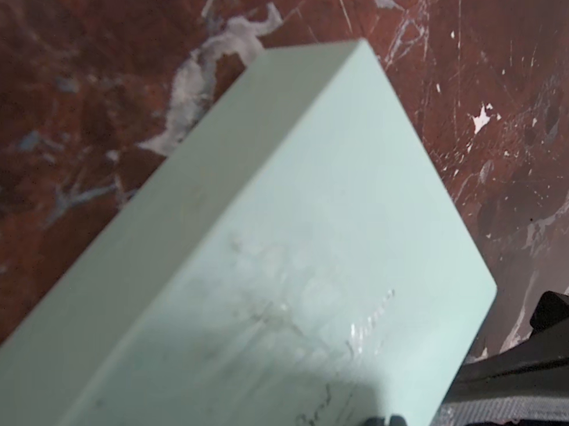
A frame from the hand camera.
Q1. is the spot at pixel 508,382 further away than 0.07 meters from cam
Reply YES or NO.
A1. YES

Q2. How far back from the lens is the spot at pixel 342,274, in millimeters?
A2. 75 millimeters

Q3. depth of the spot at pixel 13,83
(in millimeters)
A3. 78 millimeters

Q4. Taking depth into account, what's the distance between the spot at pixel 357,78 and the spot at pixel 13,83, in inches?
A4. 2 inches

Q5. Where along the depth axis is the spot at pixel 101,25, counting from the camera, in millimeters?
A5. 82 millimeters

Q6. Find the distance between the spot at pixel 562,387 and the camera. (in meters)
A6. 0.11 meters

